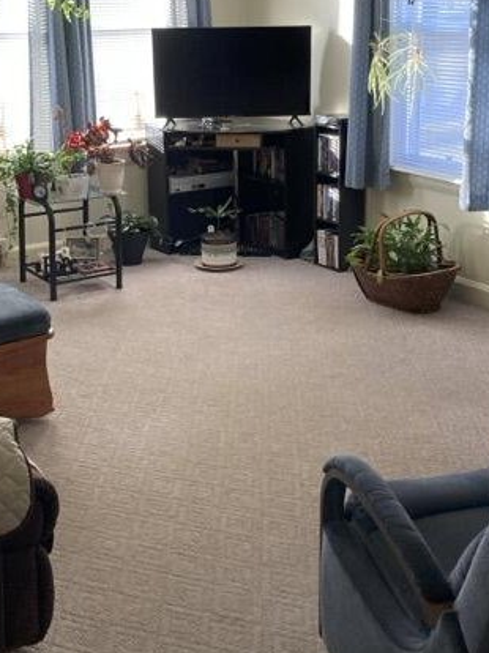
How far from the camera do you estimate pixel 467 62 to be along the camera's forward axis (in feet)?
15.5

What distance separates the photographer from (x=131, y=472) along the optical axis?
3326 mm

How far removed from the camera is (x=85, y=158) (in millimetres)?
5271

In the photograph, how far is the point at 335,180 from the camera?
18.1ft

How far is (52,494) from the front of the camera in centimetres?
233

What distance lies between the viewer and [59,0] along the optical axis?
17.3ft

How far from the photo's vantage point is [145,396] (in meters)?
3.93

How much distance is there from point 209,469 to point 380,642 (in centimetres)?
147

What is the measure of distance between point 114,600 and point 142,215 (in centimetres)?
371

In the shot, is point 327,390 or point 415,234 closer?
point 327,390

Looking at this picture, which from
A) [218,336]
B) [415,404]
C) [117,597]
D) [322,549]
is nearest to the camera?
[322,549]

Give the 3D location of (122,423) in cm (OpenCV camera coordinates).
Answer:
(-45, 35, 369)

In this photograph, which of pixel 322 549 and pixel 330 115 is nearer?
pixel 322 549

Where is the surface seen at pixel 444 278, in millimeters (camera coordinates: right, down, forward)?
(983, -239, 4828)

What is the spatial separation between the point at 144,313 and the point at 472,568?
340cm

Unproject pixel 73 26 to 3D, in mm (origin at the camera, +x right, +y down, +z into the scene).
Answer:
(-977, -1707, 5415)

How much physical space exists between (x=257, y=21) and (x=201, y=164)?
1.09m

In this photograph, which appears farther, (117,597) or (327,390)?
(327,390)

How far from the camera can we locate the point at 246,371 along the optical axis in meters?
4.18

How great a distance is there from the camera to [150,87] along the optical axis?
6054 mm

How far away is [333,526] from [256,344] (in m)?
2.32

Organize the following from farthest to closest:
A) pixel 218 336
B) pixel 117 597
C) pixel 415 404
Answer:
1. pixel 218 336
2. pixel 415 404
3. pixel 117 597

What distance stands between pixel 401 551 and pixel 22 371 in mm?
2084
